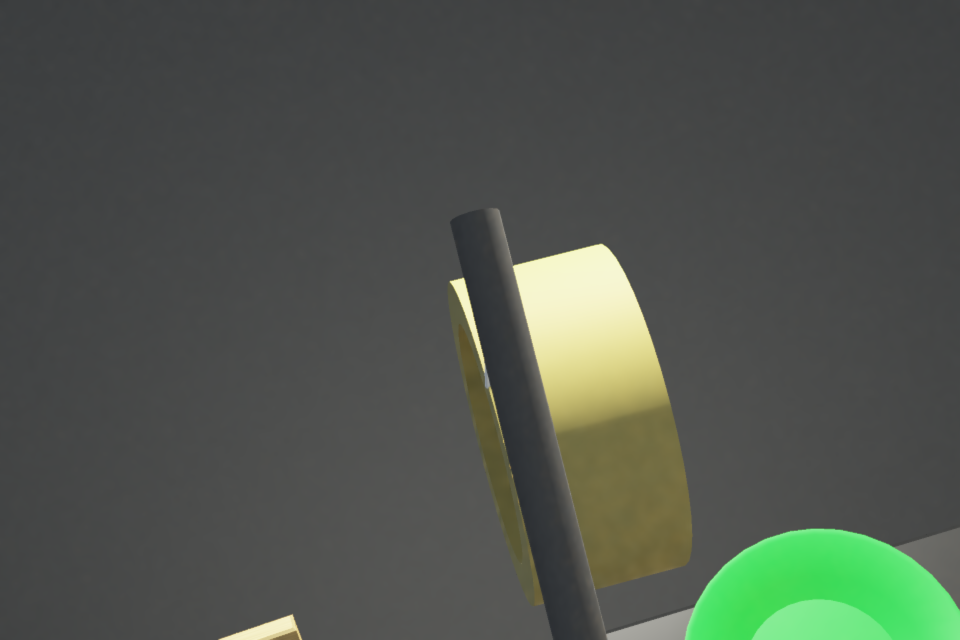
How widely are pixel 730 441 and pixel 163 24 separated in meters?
0.727

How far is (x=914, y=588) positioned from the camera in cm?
79.9

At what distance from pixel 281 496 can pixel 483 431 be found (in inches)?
37.92

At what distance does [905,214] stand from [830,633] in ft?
2.788

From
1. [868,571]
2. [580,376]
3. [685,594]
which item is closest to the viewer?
[580,376]

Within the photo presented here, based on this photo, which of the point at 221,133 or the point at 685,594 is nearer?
the point at 685,594

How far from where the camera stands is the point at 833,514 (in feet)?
4.777

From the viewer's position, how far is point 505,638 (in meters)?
1.416

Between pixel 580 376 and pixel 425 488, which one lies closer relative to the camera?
pixel 580 376

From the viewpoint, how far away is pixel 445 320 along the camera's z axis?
60.59 inches

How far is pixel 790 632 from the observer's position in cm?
80.4

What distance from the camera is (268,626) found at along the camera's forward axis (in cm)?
60.9

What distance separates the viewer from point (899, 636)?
0.800 meters

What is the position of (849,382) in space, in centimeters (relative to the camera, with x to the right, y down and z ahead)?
(34.6, 5.8, 150.7)

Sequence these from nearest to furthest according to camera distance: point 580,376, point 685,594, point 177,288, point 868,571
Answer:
point 580,376
point 868,571
point 685,594
point 177,288

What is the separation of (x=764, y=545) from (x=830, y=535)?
0.034 m

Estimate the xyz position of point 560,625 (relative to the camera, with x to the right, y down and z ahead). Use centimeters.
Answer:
(1.8, 6.7, 35.2)

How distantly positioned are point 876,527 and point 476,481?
0.363 m

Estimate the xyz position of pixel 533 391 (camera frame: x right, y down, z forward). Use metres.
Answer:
(0.012, 0.016, 0.360)

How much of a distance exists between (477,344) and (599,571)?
7.6 centimetres

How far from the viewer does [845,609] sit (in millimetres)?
808

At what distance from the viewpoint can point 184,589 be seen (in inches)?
56.65
